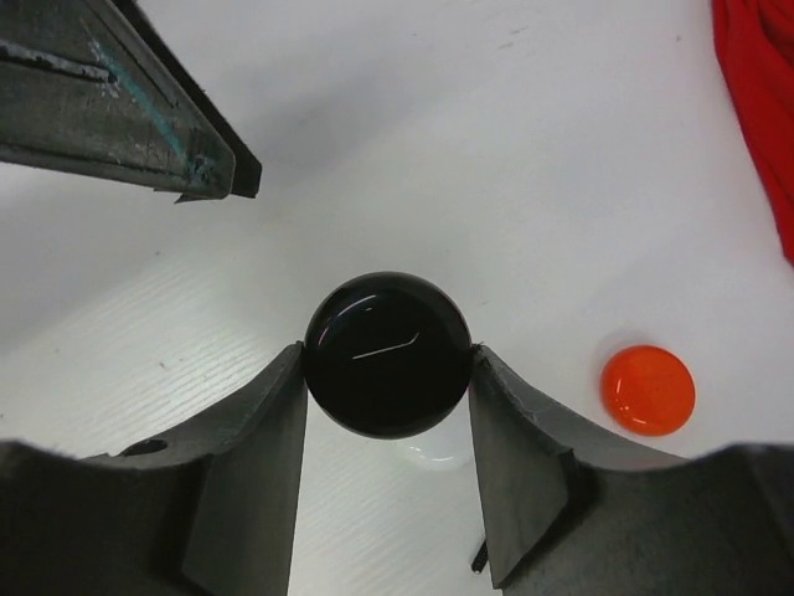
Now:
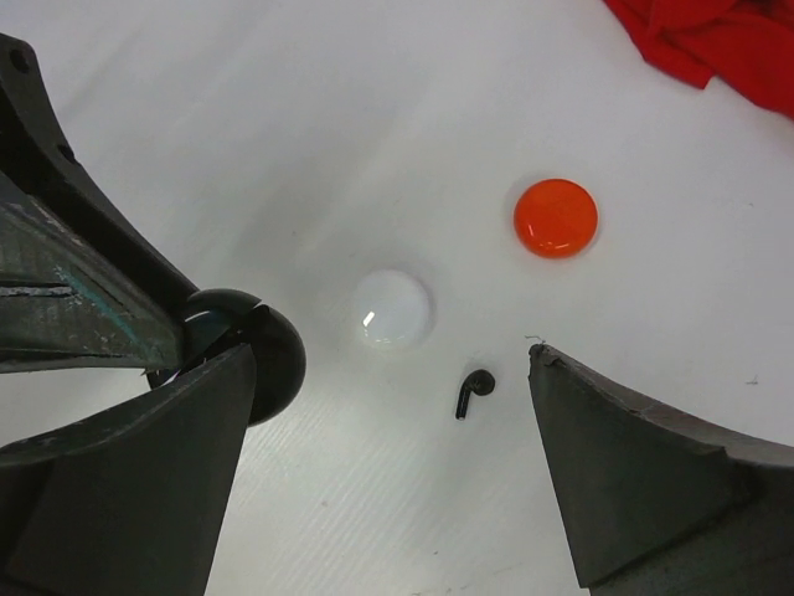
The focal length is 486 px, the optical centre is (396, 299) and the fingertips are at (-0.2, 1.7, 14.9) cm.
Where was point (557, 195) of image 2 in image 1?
[658, 369]
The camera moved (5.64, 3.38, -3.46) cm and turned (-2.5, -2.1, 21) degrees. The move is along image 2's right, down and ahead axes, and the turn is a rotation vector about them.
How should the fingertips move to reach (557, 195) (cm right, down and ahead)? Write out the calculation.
Same point in image 1: (658, 369)
Lens distortion: small
Corrected for the turn = (658, 369) rotated by (2.5, 2.1, -21) degrees = (685, 246)
Disparity in x = 685 - 557 = 128 px
Pixels from centre = 685 - 396 = 289 px
Depth = (focal length * move right - pixels from centre * move ahead) / disparity = (486 * 5.64 - 289 * (-3.46)) / 128 = (2741.04 - (-999.94)) / 128 = 3740.98 / 128 = 29.2 cm
Right of the camera = (x - centre x) * depth / focal length = (557 - 396) * 29.2 / 486 = 9.7 cm
Down from the camera = (y - centre y) * depth / focal length = (195 - 299) * 29.2 / 486 = -6.2 cm
From the fingertips = (right, down, depth) - fingertips = (9.7, -6.2, 29.2) - (-0.2, 1.7, 14.9) = (9.9, -7.9, 14.3) cm
Between the fingers? no
